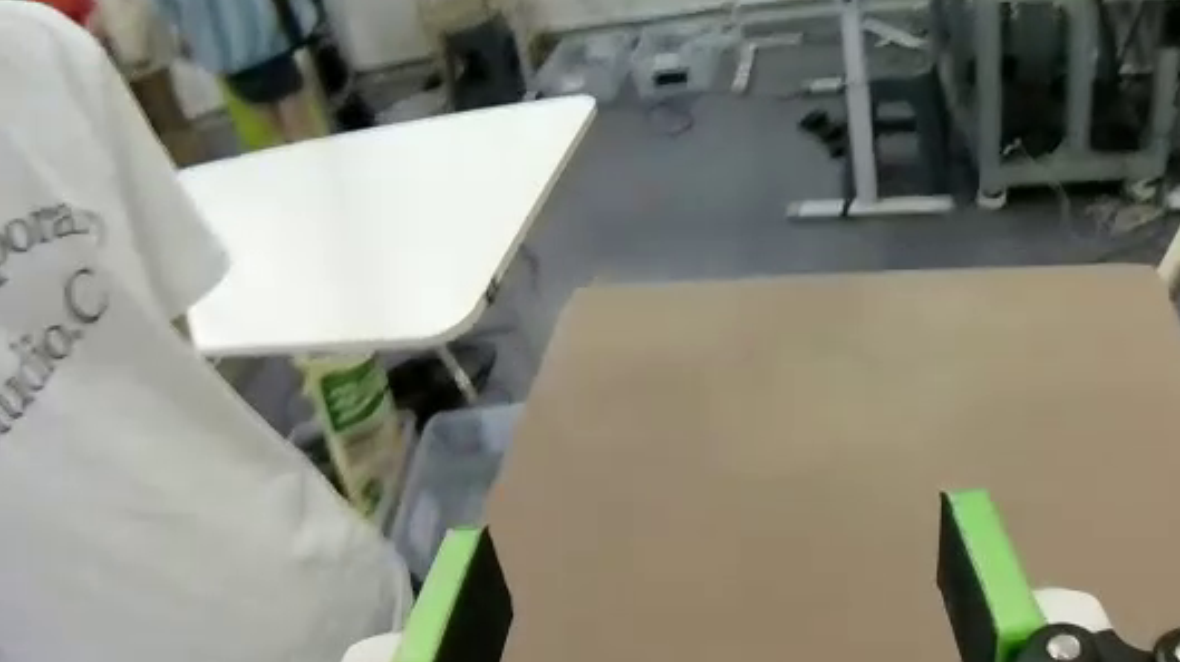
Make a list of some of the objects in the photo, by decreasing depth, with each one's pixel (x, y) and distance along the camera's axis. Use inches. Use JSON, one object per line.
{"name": "clear plastic bin", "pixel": [596, 65], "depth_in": 151.3}
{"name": "clear plastic bin", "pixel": [665, 61], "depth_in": 140.7}
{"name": "clear plastic bin", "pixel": [456, 462], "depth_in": 72.4}
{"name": "white desk", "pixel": [395, 237], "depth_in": 39.9}

